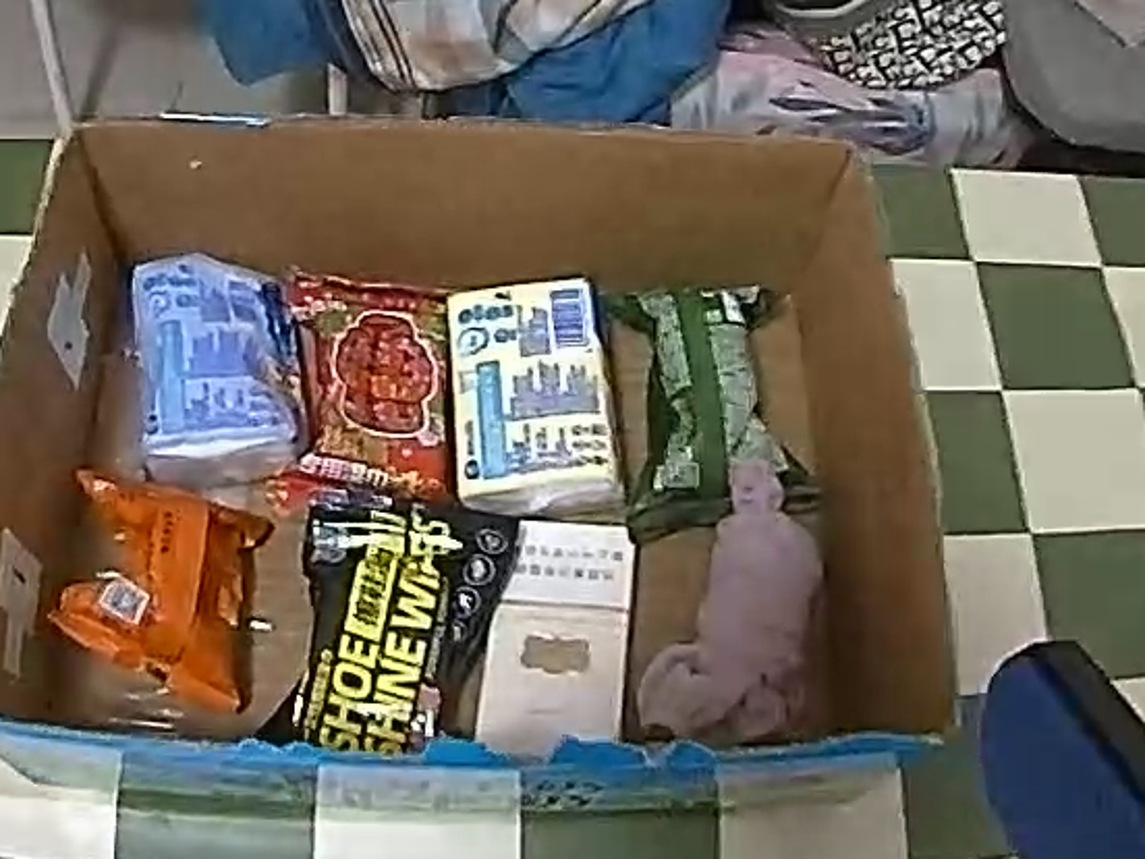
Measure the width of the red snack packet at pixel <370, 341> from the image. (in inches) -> 2.3 inches
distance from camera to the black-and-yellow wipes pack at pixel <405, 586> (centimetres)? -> 46.4 centimetres
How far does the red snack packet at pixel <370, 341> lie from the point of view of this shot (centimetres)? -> 52.8 centimetres
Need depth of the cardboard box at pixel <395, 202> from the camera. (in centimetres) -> 52.9 centimetres
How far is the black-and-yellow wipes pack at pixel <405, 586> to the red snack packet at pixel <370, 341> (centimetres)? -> 11.0 centimetres
